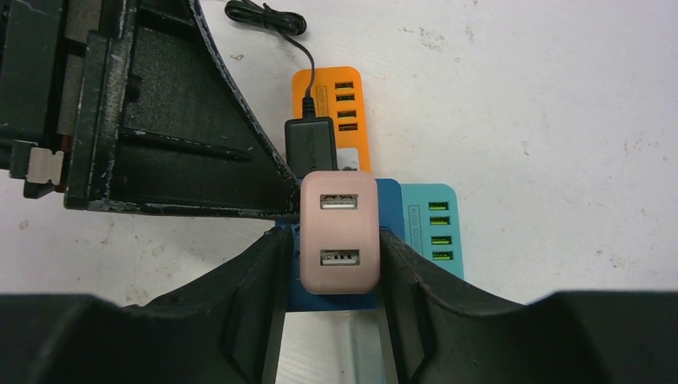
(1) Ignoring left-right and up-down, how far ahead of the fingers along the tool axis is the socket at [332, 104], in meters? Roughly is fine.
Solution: 0.13 meters
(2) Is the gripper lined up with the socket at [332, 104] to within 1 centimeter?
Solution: nope
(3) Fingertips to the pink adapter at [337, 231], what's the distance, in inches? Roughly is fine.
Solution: 1 inch
